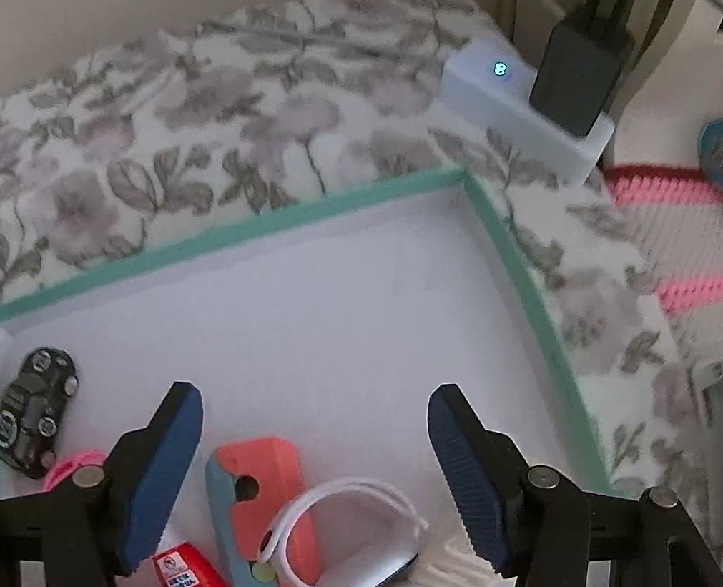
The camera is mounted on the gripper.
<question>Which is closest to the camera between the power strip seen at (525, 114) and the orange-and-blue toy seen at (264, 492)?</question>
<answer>orange-and-blue toy</answer>
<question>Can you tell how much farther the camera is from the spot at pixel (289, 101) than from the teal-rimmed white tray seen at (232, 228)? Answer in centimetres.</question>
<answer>7.3</answer>
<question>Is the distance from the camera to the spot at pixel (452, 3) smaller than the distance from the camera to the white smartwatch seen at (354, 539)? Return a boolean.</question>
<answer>false</answer>
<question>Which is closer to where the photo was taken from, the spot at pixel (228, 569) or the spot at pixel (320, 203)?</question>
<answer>spot at pixel (228, 569)</answer>
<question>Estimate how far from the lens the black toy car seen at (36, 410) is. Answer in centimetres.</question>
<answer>17.0</answer>
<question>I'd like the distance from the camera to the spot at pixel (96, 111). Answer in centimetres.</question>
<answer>28.5</answer>
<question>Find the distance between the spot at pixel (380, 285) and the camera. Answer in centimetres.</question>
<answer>22.1</answer>
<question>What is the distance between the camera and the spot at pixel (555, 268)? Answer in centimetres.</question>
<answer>22.7</answer>
